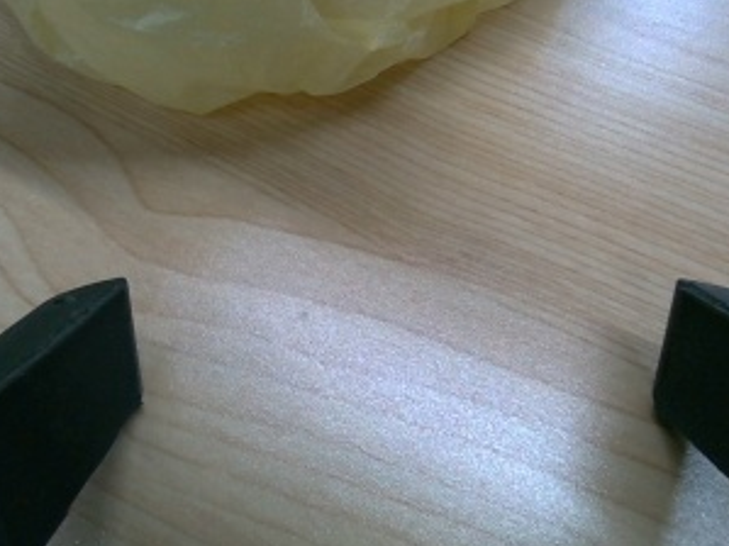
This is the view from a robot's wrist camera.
depth check: the spot at (x=598, y=6) vs the spot at (x=544, y=315), which is farther -> spot at (x=598, y=6)
I'd like the distance from the camera to the spot at (x=18, y=335). In centimeters, please. Just the number. -> 6.6
Report the depth difference of the spot at (x=705, y=118) with respect to the spot at (x=147, y=301). In centimeters, please. Just the number. -> 2.4
Does the spot at (x=593, y=240) lie beyond 30 centimetres of the camera? (yes/no) -> No.
distance camera the spot at (x=213, y=223)
In centimeters, please. Just the number. -> 11.2
The spot at (x=213, y=223) to the spot at (x=598, y=6), how far? In centimeters, please. Just the number. -> 11.8
